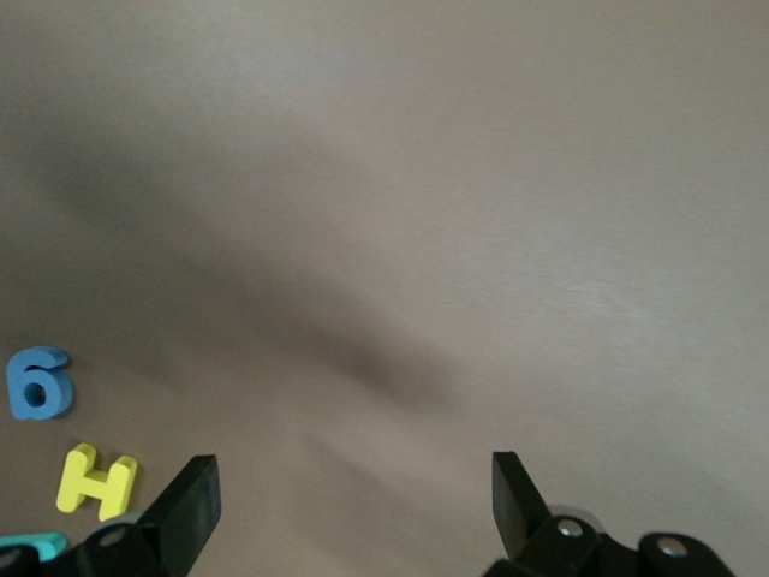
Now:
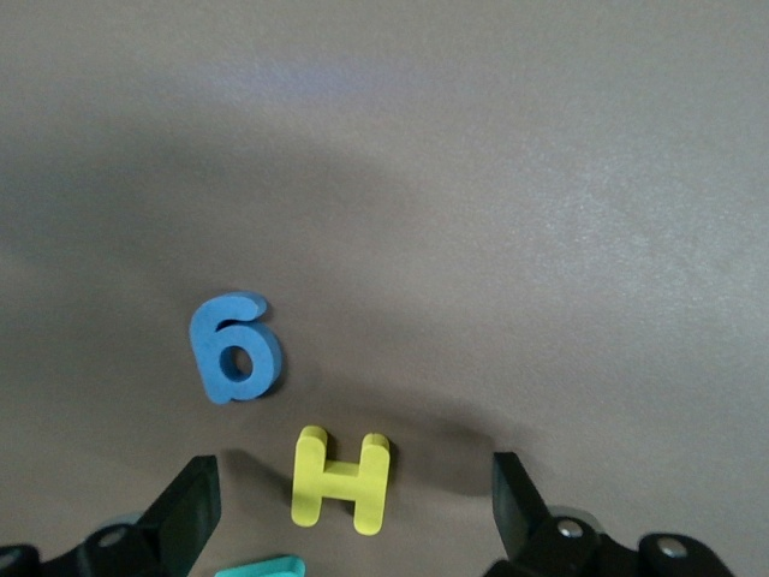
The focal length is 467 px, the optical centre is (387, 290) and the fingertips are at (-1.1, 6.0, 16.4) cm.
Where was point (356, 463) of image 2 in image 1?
[107, 474]
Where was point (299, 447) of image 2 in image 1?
[69, 458]
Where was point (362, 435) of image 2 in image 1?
[118, 456]
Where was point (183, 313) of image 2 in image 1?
[4, 356]
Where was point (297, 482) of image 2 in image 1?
[63, 481]
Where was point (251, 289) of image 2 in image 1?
[58, 345]
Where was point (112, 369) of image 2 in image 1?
out of view
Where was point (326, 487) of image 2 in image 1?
[82, 487]
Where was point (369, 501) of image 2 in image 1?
[111, 501]
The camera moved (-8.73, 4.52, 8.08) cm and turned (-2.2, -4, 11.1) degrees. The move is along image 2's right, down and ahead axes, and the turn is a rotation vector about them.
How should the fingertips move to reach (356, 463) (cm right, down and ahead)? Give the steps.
In image 1: (107, 474)
Lens distortion: small
Without the rotation = (107, 474) rotated by (2.2, 4, -11.1) degrees = (190, 492)
Disparity in x = 190 - 356 = -166 px
Pixels from centre = 190 - 387 = -197 px
Depth = (focal length × move right - pixels from centre × move ahead) / disparity = (467 × (-8.73) - (-197) × 8.08) / (-166) = (-4076.91 - (-1591.76)) / (-166) = -2485.15 / (-166) = 15.0 cm
Right of the camera = (x - centre x) × depth / focal length = (356 - 387) × 15.0 / 467 = -1.0 cm
Down from the camera = (y - centre y) × depth / focal length = (463 - 290) × 15.0 / 467 = 5.6 cm
From the fingertips = (right, down, depth) - fingertips = (-1.0, 5.6, 15.0) - (-1.1, 6.0, 16.4) = (0.1, -0.4, -1.4) cm
Between the fingers? yes
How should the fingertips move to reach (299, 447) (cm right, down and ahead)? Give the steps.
In image 1: (69, 458)
Lens distortion: small
Without the rotation = (69, 458) rotated by (2.2, 4, -11.1) degrees = (152, 483)
Disparity in x = 152 - 299 = -147 px
Pixels from centre = 152 - 387 = -235 px
Depth = (focal length × move right - pixels from centre × move ahead) / disparity = (467 × (-8.73) - (-235) × 8.08) / (-147) = (-4076.91 - (-1898.8)) / (-147) = -2178.11 / (-147) = 14.8 cm
Right of the camera = (x - centre x) × depth / focal length = (299 - 387) × 14.8 / 467 = -2.8 cm
Down from the camera = (y - centre y) × depth / focal length = (447 - 290) × 14.8 / 467 = 5.0 cm
From the fingertips = (right, down, depth) - fingertips = (-2.8, 5.0, 14.8) - (-1.1, 6.0, 16.4) = (-1.7, -1.0, -1.6) cm
Between the fingers? maybe
